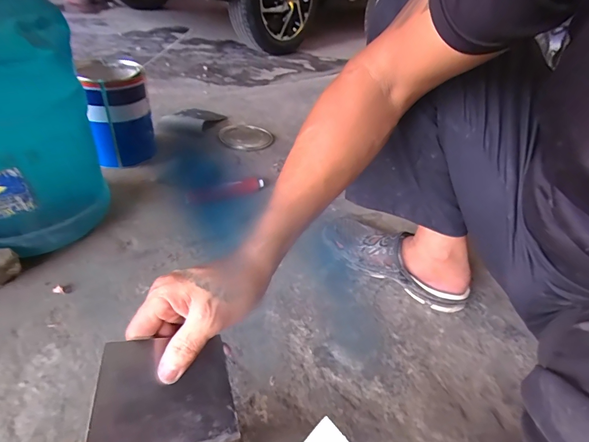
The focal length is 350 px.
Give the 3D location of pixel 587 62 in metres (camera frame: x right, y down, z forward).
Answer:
(0.179, -0.097, 0.213)

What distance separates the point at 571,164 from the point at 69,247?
69.1cm

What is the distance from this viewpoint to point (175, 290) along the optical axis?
29.1cm

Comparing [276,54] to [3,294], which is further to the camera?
[276,54]

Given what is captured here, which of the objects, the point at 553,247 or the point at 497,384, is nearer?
the point at 553,247

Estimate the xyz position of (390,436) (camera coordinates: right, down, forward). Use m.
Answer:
(0.118, 0.263, 0.427)

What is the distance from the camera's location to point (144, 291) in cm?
55.0

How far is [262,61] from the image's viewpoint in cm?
187.6

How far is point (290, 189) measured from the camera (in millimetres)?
342

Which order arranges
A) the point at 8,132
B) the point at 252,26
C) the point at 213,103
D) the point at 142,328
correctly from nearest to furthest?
the point at 142,328 < the point at 8,132 < the point at 213,103 < the point at 252,26

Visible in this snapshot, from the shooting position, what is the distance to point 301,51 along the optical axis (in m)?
2.072

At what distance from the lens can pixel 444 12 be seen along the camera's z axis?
0.283m

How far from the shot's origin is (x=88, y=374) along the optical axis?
0.445m

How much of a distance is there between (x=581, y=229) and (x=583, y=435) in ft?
0.658

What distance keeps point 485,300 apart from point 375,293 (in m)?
0.198

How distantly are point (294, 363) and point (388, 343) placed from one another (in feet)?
0.493

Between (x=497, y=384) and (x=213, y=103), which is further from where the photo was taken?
(x=213, y=103)

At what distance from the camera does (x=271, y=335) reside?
1.730ft

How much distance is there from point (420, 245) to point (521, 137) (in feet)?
0.721

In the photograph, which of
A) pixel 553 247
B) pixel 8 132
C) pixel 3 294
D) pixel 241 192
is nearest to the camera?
pixel 553 247

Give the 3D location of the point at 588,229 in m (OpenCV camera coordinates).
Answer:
(0.219, 0.007, 0.261)

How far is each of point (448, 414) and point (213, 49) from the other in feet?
6.761

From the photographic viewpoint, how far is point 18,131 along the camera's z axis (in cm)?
48.3
